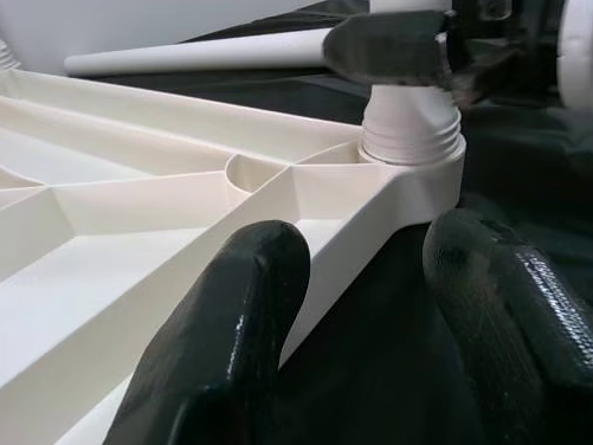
Q: I need the actual distance from the spot at (442, 21) to the spot at (237, 265), not the on-screen one. I need it in centimeters. Round it. Return JSON.
A: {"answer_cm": 12}
Q: Can you tell me which is farther away, the spot at (134, 394) or the spot at (442, 21)? Return JSON.
A: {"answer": "spot at (442, 21)"}
Q: How far is the spot at (239, 292) from me, looking through this camera (centimeters)? Round it. Return JSON.
A: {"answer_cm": 7}
Q: How far into the scene is the spot at (529, 272), counting from the camera (centimeters)? Round it. Return JSON.
A: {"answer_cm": 7}
Q: checking depth order, the spot at (237, 265) or the spot at (32, 26) nearer the camera? Return JSON.
A: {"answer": "spot at (237, 265)"}
